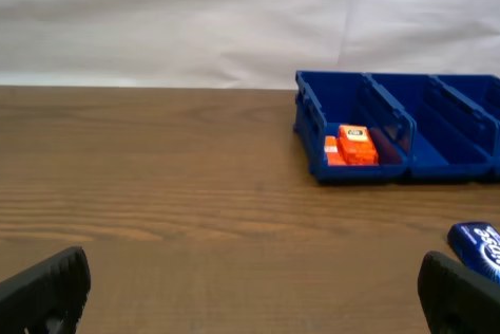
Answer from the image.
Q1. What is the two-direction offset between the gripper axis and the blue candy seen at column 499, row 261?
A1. Right 19.7 centimetres, down 13.4 centimetres.

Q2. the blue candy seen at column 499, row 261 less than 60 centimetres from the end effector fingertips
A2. Yep.

